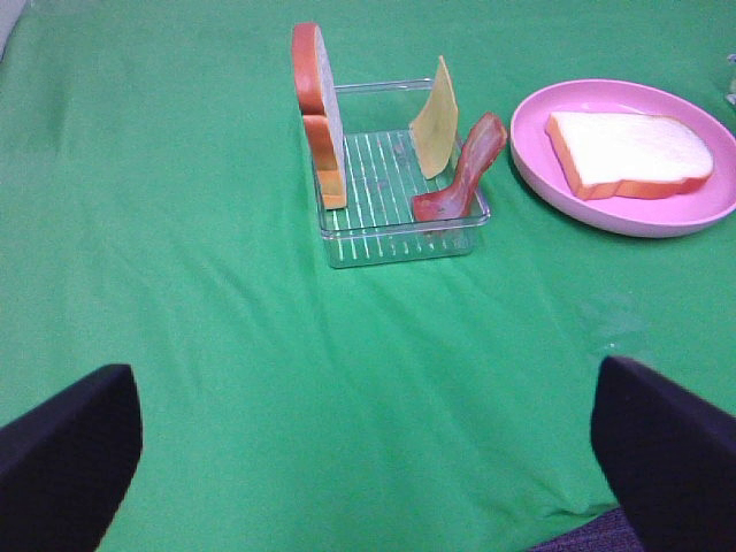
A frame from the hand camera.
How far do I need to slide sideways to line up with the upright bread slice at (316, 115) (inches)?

Roughly 1.3 inches left.

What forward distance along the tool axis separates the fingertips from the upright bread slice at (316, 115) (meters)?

It's 0.341 meters.

